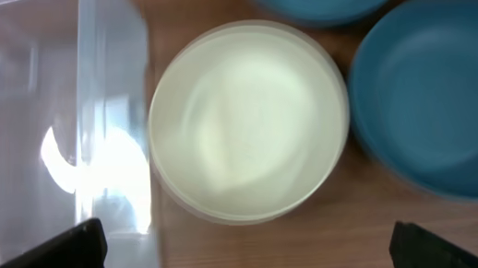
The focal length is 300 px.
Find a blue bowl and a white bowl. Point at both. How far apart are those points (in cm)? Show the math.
Blue bowl: at (452, 75), depth: about 32.1 cm
White bowl: at (249, 124), depth: about 35.1 cm
Difference across the image: about 22.6 cm
Depth difference = 35.1 - 32.1 = 3.0 cm
Total distance = sqrt(difference across the image^2 + depth difference^2) = sqrt(22.6^2 + 3.0^2) = 22.8 cm
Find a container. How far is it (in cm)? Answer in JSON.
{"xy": [56, 172], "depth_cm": 37.8}
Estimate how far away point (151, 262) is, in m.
0.33
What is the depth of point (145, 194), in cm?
35.1
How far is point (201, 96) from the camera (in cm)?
36.7
